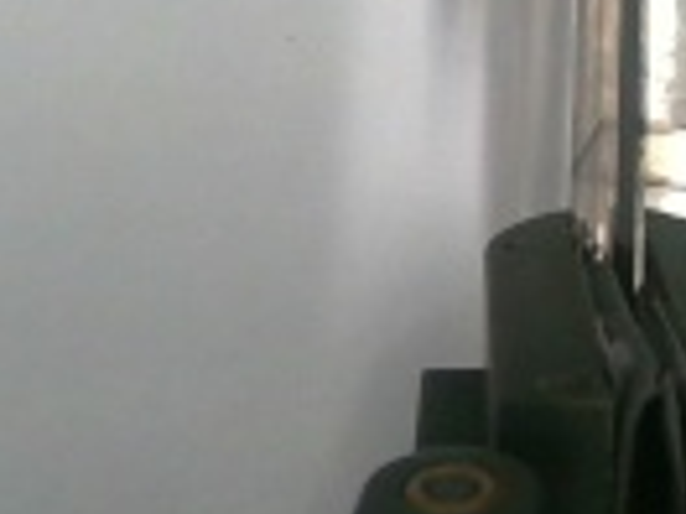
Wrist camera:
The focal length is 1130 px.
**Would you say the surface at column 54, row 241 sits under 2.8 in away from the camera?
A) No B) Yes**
A

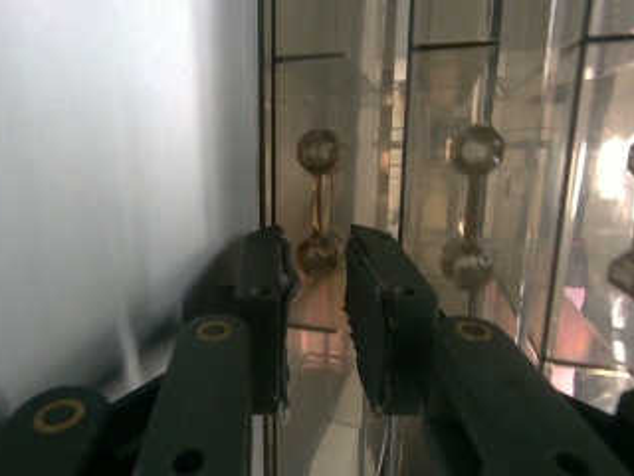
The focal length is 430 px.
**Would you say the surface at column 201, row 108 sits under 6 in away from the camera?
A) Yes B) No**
A

